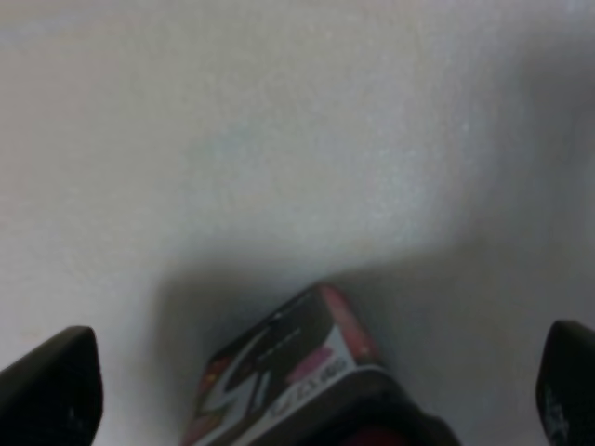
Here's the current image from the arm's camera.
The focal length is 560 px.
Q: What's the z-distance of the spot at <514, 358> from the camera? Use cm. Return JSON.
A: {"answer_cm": 17}
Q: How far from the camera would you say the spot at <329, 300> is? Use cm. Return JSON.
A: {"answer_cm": 15}
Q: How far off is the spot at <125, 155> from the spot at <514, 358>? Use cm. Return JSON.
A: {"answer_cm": 13}
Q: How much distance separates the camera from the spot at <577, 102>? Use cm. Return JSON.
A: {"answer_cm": 17}
